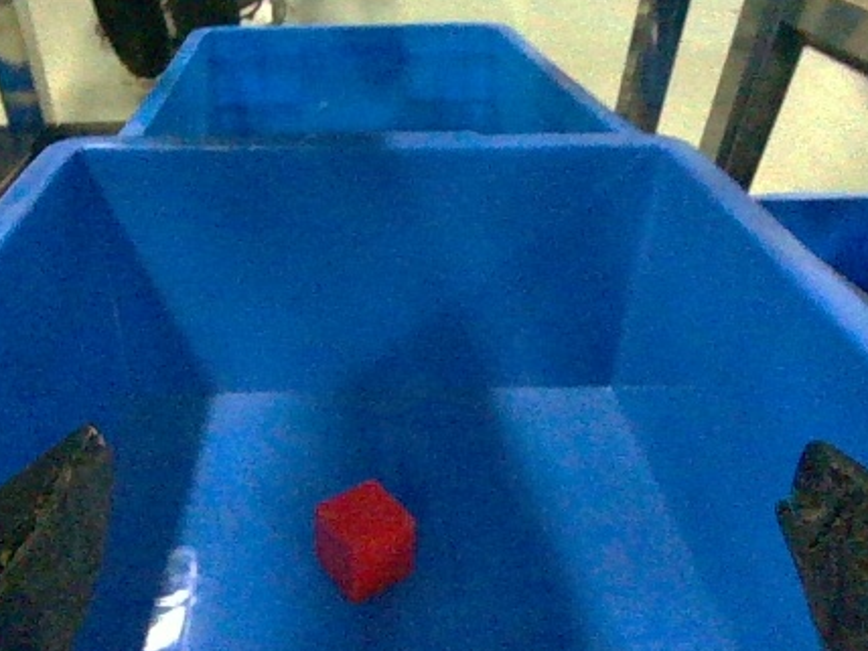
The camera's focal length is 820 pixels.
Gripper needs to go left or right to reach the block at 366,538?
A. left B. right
A. left
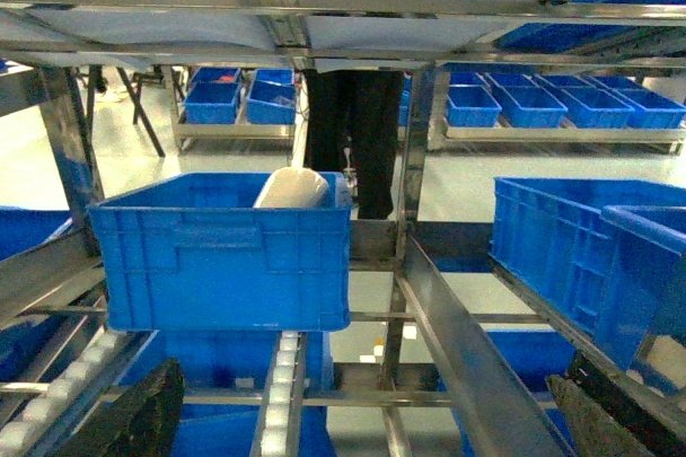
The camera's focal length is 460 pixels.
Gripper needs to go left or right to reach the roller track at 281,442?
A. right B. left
B. left
